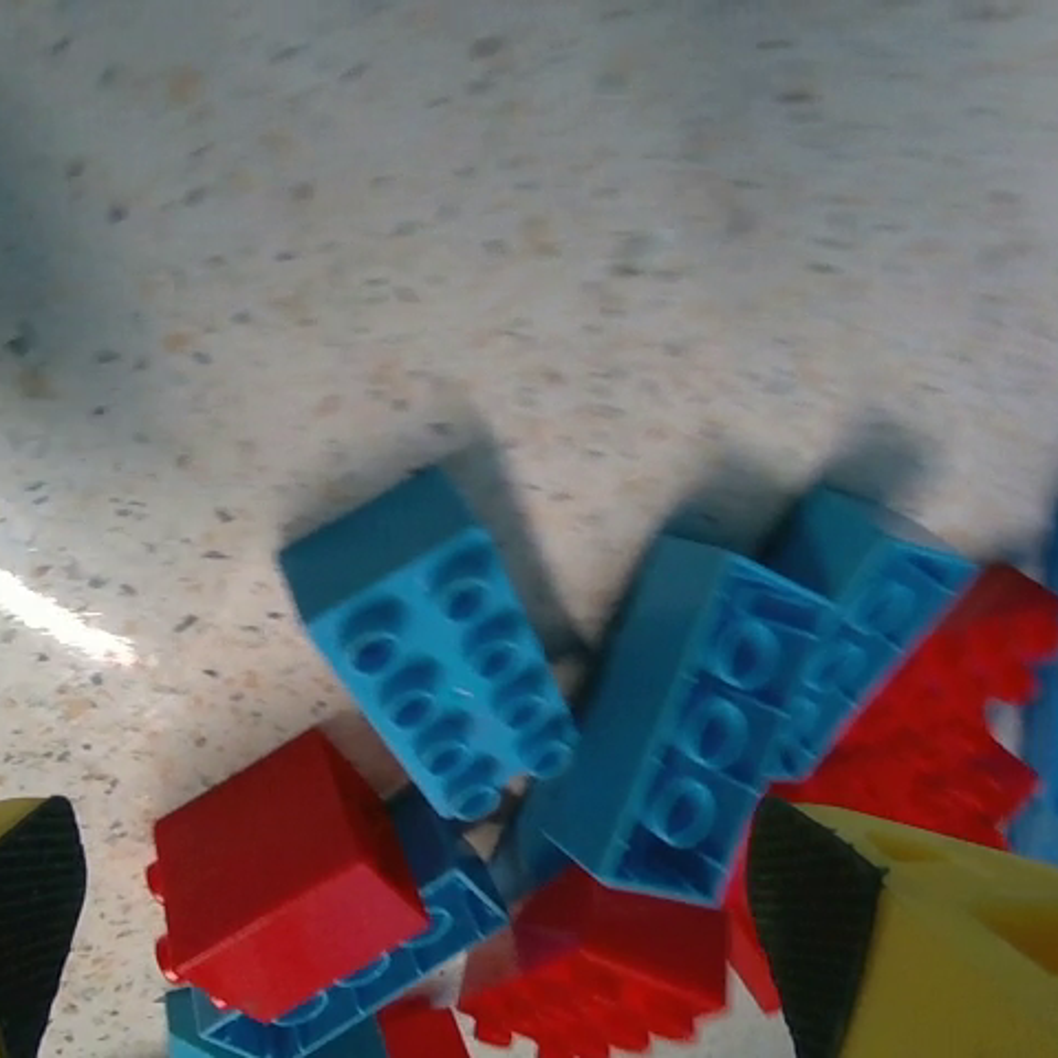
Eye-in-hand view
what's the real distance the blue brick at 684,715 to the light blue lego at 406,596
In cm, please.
About 6.4 centimetres
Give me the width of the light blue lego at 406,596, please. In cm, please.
About 3.1 centimetres
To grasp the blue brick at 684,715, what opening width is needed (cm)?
About 3.7 centimetres
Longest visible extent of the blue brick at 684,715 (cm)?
About 6.4 centimetres
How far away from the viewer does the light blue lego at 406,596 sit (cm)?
About 13.2 centimetres
